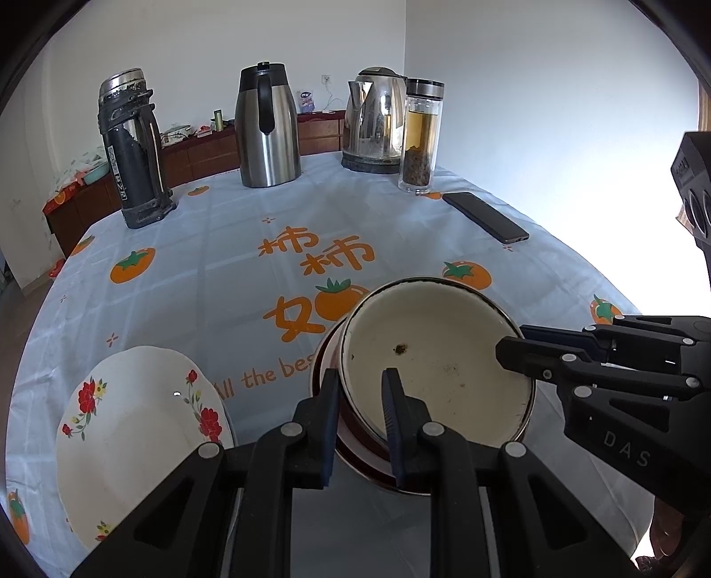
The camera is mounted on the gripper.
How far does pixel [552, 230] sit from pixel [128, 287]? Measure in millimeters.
1895
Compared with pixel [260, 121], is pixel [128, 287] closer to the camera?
yes
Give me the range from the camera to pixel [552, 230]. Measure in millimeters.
1332
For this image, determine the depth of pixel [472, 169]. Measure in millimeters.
1797
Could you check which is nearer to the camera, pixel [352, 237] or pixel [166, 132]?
pixel [352, 237]
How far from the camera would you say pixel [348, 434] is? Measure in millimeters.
114
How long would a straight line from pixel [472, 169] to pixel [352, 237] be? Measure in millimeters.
1957
